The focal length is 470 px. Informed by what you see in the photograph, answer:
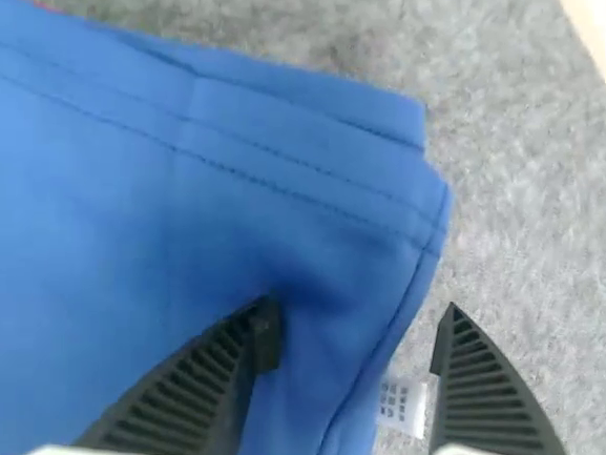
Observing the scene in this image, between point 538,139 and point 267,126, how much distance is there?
143 millimetres

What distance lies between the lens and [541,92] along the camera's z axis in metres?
0.206

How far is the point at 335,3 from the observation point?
0.617 ft

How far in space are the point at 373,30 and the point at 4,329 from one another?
0.162 m

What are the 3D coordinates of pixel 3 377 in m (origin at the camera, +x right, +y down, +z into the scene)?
(-0.074, 0.037, 0.118)

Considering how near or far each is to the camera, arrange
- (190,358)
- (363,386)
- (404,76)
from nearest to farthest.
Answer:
(190,358) < (363,386) < (404,76)

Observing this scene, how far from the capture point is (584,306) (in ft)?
0.670

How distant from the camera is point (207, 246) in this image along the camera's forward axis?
0.395 ft

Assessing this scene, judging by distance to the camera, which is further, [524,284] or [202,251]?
[524,284]

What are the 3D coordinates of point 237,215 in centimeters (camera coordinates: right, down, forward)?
(-1.6, -0.3, 11.7)

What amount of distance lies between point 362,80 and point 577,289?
0.129 metres

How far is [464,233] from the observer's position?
19.5 centimetres

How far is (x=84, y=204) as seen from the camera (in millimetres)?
116

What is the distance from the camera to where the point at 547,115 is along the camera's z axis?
0.206 metres

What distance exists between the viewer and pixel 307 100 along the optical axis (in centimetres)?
11.6

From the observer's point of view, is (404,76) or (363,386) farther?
(404,76)

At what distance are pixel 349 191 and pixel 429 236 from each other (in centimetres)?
2.3

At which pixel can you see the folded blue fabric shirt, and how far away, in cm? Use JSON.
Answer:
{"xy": [125, 192], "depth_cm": 11.7}
